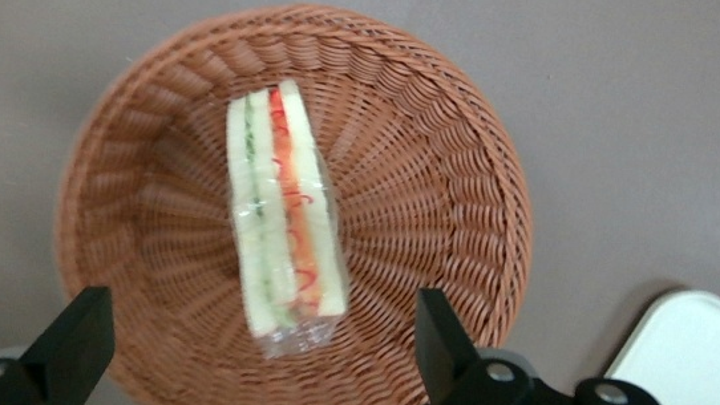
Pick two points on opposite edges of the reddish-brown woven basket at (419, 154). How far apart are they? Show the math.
Physical size ≈ 28.5 cm
Opposite edges: (113, 373), (467, 78)
Size in pixels = √((467 − 113)² + (373 − 78)²) = 461 px
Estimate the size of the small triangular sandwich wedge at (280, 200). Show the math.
Physical size ≈ 14.0 cm
Opposite edges: (262, 91), (301, 327)
Size in pixels = √((301 − 262)² + (327 − 91)²) = 239 px
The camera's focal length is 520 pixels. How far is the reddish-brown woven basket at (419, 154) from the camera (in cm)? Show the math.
Distance from the camera = focal length × physical size / size in pixels = 520 × 28.5 / 461 = 32.1 cm
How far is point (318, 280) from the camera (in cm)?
26.3
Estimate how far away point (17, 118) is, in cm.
35.9
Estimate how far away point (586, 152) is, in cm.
36.7
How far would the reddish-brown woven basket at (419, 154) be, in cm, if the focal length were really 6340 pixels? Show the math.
Distance from the camera = focal length × physical size / size in pixels = 6340 × 28.5 / 461 = 392.0 cm
